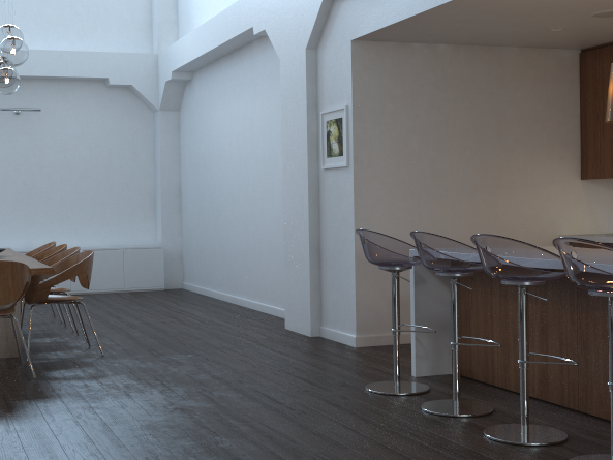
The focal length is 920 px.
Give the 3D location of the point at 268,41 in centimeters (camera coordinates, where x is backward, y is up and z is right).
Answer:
(-973, 200, -41)

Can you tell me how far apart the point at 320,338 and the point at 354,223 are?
1158mm

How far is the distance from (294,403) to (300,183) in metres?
3.19

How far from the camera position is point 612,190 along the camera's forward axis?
856cm

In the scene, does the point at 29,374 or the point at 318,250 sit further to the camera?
the point at 318,250

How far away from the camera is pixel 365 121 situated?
757 centimetres

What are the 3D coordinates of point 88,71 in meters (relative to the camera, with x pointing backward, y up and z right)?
(-12.45, 2.19, -3.01)

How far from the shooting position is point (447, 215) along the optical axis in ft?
25.9

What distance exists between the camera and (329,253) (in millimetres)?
8003

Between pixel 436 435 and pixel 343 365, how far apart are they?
2.06m

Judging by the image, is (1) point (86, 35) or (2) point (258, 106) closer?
(2) point (258, 106)

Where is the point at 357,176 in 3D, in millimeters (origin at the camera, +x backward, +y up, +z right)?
(-7546, 439, 408)

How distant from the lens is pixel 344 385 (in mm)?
6002

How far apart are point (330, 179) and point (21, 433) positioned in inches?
155

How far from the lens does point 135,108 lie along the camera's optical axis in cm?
1303

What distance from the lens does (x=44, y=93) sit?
41.0 feet

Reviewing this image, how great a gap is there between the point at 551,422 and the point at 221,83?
23.6 feet

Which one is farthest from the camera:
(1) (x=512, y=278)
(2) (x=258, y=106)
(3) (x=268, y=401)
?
(2) (x=258, y=106)

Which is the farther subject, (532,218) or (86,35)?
(86,35)

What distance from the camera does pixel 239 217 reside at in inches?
423

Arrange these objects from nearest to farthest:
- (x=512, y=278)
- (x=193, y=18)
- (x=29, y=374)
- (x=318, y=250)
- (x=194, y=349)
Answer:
(x=512, y=278), (x=29, y=374), (x=194, y=349), (x=318, y=250), (x=193, y=18)

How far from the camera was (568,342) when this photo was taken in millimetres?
5281

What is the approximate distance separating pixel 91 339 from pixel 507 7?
4.46 m
